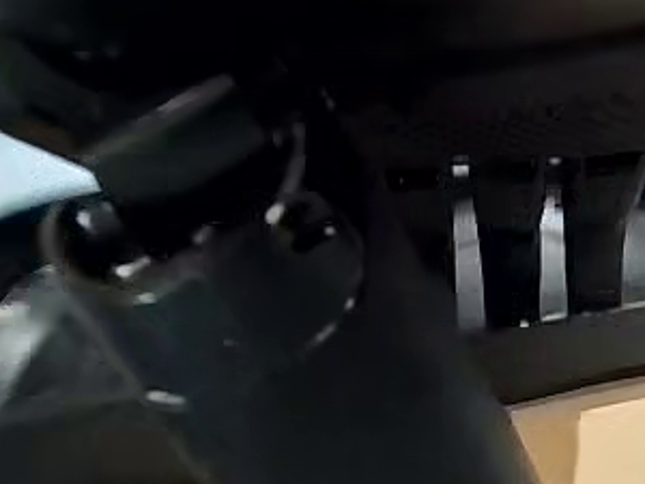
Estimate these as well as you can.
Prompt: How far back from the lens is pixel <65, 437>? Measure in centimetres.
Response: 13.3

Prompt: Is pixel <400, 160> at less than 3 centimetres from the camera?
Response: No.

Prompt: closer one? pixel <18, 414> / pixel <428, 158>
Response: pixel <428, 158>

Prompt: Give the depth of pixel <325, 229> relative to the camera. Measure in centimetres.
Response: 5.5

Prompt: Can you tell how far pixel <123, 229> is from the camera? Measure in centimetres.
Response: 6.2

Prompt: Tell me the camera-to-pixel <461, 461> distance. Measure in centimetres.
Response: 6.3

